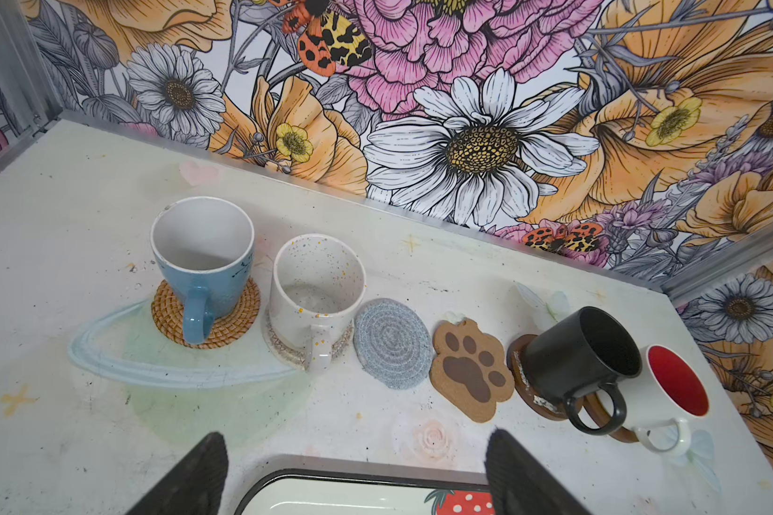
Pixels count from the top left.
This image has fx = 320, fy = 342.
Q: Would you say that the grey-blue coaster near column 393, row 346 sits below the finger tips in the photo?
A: no
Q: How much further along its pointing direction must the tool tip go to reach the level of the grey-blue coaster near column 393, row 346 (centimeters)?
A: 24.8
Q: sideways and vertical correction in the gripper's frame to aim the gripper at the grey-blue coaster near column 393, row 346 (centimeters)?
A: 4.6 to the right, then 16.4 down
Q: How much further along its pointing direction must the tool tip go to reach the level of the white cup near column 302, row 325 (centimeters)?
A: 17.4
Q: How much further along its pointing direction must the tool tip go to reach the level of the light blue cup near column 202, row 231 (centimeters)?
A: 23.9
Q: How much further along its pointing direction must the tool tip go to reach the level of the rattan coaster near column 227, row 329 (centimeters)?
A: 21.9
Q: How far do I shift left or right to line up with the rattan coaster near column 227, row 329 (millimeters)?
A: 138 to the left
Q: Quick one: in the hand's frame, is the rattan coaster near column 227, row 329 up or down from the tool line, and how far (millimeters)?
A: 118 down
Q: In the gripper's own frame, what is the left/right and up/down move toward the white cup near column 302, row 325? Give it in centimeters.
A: 4.7 to the left, then 8.1 down
